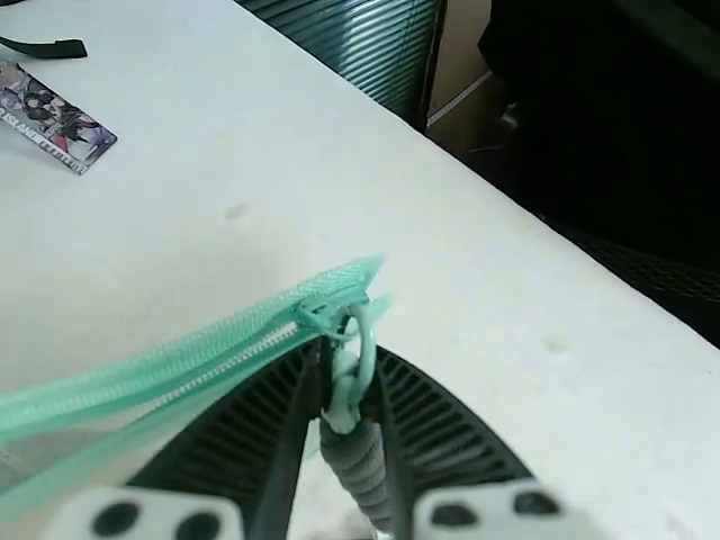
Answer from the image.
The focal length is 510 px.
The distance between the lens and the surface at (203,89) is forty-nine centimetres.
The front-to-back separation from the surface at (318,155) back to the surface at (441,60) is sixty-four centimetres.
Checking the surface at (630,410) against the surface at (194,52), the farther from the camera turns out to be the surface at (194,52).
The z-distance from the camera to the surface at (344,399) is thirteen centimetres.
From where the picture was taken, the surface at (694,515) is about thirty-four centimetres away.
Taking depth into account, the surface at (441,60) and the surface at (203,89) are seventy-five centimetres apart.
